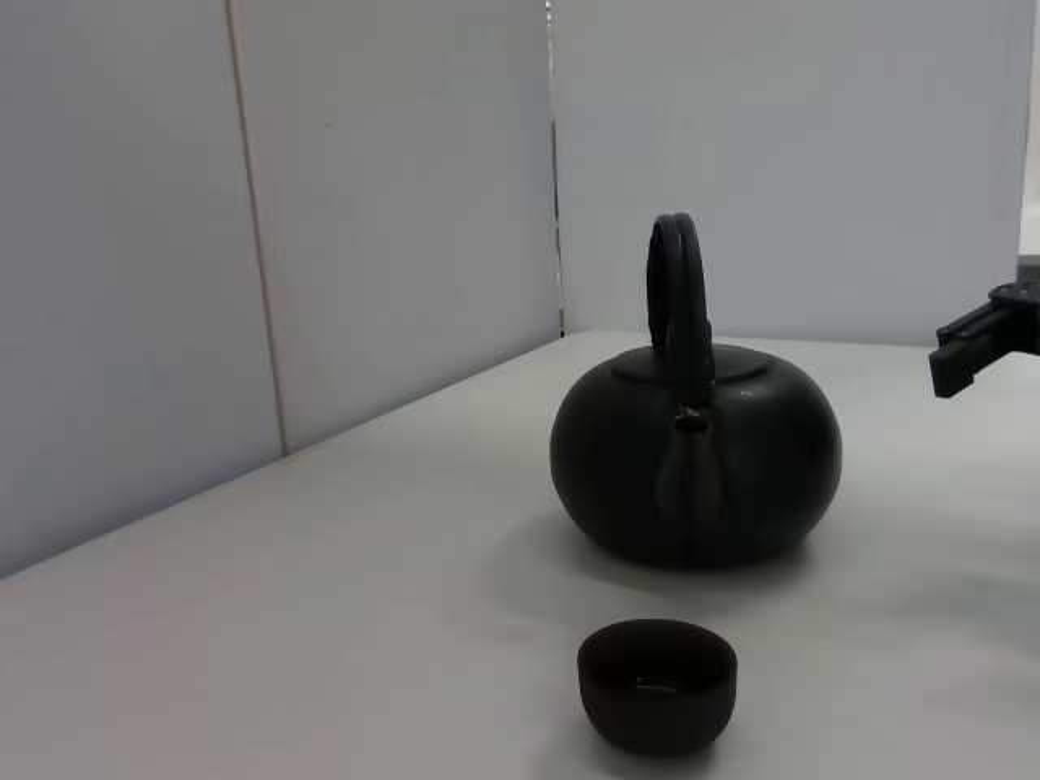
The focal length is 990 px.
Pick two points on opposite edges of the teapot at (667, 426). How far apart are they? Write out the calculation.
Actual span ≈ 11.5 cm
Opposite edges: (564, 505), (764, 353)
Apparent span = √((764 − 564)² + (505 − 353)²) = 251 px
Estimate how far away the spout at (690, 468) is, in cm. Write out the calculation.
Actual span ≈ 2.4 cm
Opposite edges: (660, 468), (720, 468)
Apparent span = 720 − 660 = 60 px
Distance = focal length × actual span ÷ apparent span = 990 × 2.4 ÷ 60 = 39.6 cm
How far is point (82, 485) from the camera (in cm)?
53.3
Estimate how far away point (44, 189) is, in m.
0.497
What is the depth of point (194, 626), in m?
0.430
